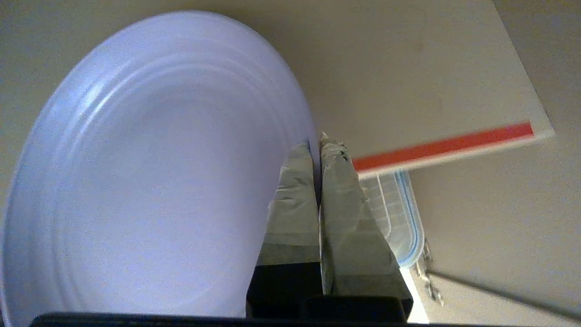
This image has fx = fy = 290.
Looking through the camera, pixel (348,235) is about 8 centimeters away.
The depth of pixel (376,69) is 19 centimeters.
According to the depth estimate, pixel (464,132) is 17 centimeters from the camera.
